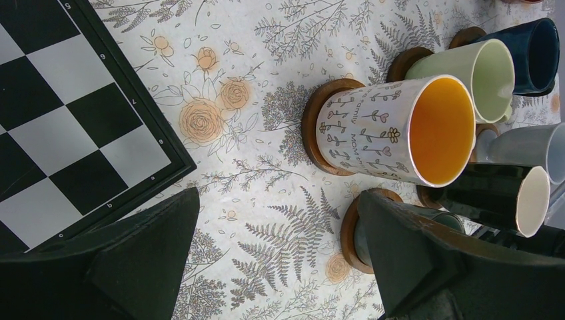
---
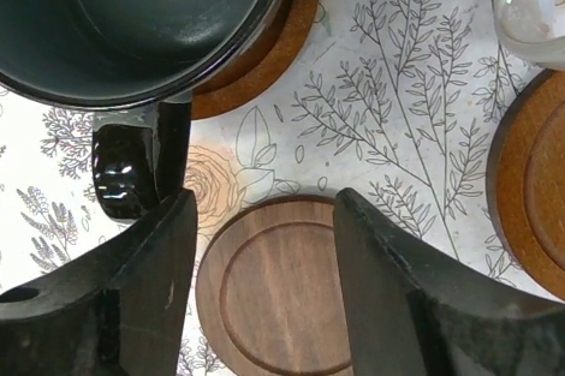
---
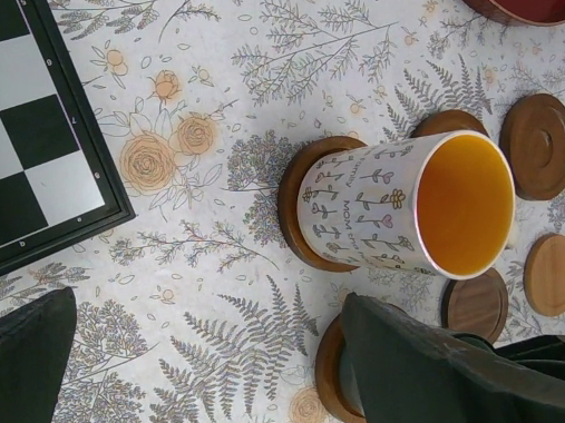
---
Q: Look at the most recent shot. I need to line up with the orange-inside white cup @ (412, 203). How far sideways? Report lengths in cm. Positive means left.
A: -10.8
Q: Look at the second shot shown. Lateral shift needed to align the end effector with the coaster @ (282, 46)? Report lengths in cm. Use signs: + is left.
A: -0.7
